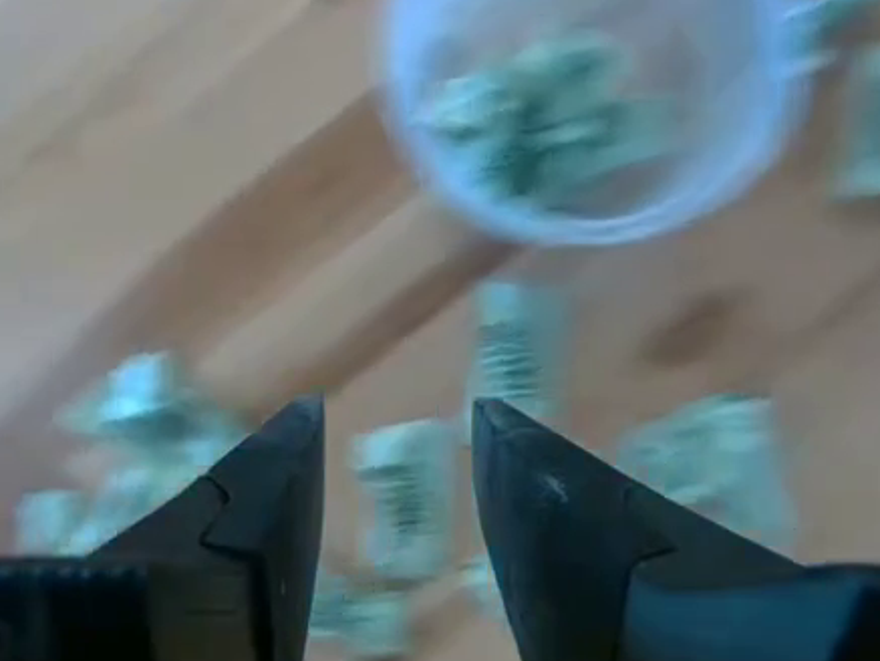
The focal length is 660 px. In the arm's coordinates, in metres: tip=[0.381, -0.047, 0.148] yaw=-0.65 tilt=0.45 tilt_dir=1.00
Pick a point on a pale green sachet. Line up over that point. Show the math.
Pale green sachet: at (403, 454)
Going straight down, the gripper lands at: (390, 406)
Offset right in the picture ~ 0.004 m
Offset up in the picture ~ -0.018 m
Picture right, in the arm's axes = (cos(yaw), sin(yaw)) = (cos(-0.65), sin(-0.65)) = (0.796, -0.605)
Picture up, in the arm's axes = (-sin(yaw), cos(yaw)) = (0.605, 0.796)
Move = offset right * picture right + offset up * picture up = 0.004 * (0.796, -0.605) + (-0.018) * (0.605, 0.796) = (-0.008, -0.017) m
Target = tip + move = (0.381, -0.047) + (-0.008, -0.017) = (0.373, -0.064) m
Length of the move = sqrt((-0.008)**2 + (-0.017)**2) = 0.019 m
Lined up before moving (within 0.02 m)? 0.019 < 0.02, so yes
